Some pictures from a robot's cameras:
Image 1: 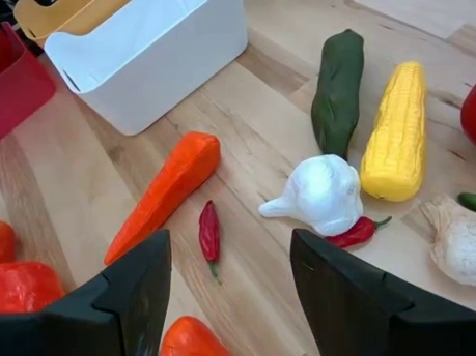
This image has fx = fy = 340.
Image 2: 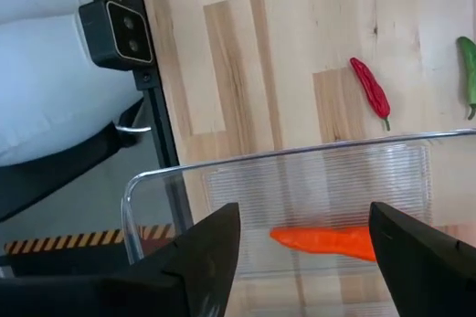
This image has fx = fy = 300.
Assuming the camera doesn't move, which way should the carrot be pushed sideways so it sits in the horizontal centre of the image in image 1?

Right.

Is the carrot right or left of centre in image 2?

Right.

